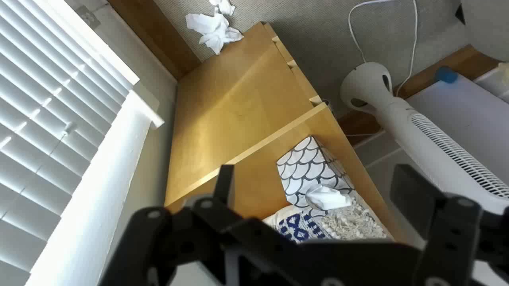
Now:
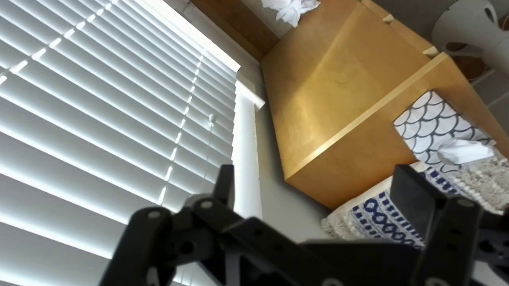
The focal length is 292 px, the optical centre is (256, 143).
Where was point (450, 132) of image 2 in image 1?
[316, 178]
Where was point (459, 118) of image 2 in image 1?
[326, 165]
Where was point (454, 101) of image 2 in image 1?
[331, 149]
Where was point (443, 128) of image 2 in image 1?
[312, 173]
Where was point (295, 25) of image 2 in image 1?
[217, 53]
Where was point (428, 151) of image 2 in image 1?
[297, 193]
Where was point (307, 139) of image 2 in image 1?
[196, 166]
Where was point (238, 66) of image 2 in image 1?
[137, 78]
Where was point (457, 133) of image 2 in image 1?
[323, 180]
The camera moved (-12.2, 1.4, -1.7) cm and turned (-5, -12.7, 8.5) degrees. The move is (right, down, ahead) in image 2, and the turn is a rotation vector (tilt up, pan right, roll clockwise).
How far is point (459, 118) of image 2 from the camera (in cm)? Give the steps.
Same point in image 1: (326, 165)
Lens distortion: small
With the camera's turn undone = (326, 165) rotated by (5, 12.7, -8.5) degrees = (400, 124)
Parallax in x = 400 - 459 = -59 px
Pixels from centre = 400 - 256 = 144 px
Depth = (focal length * move right - pixels from centre * move ahead) / parallax = (292 * (-12.2) - 144 * (-1.7)) / (-59) = (-3562.4 - (-244.8)) / (-59) = -3317.6 / (-59) = 56.2 cm
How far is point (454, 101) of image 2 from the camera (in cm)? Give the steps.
Same point in image 1: (331, 149)
Lens distortion: small
With the camera's turn undone = (331, 149) rotated by (5, 12.7, -8.5) degrees = (404, 106)
Parallax in x = 404 - 454 = -50 px
Pixels from centre = 404 - 256 = 148 px
Depth = (focal length * move right - pixels from centre * move ahead) / parallax = (292 * (-12.2) - 148 * (-1.7)) / (-50) = (-3562.4 - (-251.6)) / (-50) = -3310.8 / (-50) = 66.2 cm
